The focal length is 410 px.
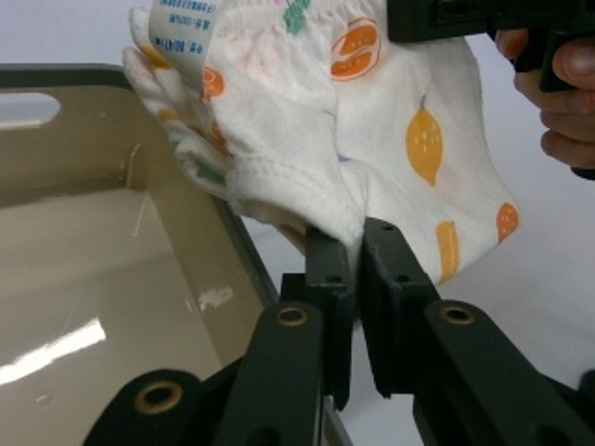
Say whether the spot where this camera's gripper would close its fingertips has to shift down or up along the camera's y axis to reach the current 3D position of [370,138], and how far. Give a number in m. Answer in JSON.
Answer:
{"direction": "up", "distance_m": 0.040}

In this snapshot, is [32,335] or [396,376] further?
[32,335]

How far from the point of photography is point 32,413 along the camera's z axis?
201 mm

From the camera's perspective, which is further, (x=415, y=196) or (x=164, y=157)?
(x=164, y=157)

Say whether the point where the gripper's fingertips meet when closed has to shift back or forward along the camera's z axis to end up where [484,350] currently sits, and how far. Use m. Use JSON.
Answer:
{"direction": "back", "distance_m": 0.054}

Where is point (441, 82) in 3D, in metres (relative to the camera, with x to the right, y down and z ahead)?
(0.065, -0.063, 0.178)

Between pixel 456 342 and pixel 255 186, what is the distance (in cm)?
5.7

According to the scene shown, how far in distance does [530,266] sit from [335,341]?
41.5 centimetres

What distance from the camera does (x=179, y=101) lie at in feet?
0.382

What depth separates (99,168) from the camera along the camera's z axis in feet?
0.863

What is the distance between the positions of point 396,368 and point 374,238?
3.4cm

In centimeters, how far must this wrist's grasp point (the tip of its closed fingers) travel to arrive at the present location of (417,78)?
9.9

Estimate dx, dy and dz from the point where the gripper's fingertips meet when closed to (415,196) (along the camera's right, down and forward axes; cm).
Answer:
(3.3, -1.9, 5.0)

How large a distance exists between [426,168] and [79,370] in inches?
7.98

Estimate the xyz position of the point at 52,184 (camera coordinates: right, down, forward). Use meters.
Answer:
(-0.151, -0.024, 0.256)

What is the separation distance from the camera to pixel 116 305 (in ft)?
0.787

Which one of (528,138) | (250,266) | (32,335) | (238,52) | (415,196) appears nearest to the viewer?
(238,52)

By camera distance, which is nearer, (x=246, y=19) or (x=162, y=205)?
(x=246, y=19)

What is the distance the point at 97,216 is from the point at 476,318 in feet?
0.823

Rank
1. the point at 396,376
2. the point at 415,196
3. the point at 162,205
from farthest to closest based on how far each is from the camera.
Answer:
1. the point at 162,205
2. the point at 415,196
3. the point at 396,376

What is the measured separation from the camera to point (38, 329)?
0.219 m

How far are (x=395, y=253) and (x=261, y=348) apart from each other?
0.137ft

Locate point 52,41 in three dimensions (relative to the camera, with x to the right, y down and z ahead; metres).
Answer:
(-0.189, -0.140, 0.319)

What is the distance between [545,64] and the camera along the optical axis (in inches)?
6.86

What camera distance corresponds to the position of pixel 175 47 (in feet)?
0.354

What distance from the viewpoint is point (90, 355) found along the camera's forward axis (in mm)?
221

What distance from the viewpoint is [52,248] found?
24.3 centimetres
